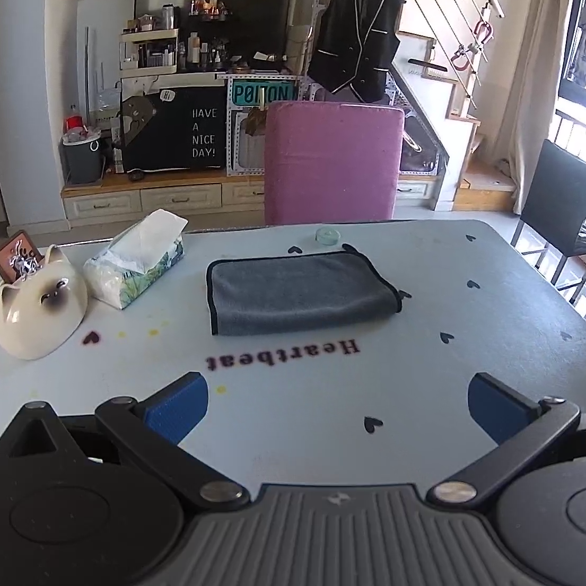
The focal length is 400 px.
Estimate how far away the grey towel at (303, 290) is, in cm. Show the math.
Real size ≈ 29.5 cm
Endpoints: (207, 302), (386, 280)
Apparent size = √((386 − 207)² + (302 − 280)²) = 180 px
Depth = focal length × real size / apparent size = 400 × 29.5 / 180 = 65.6 cm
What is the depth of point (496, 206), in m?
2.846
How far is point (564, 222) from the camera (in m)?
1.664
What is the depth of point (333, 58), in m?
1.821
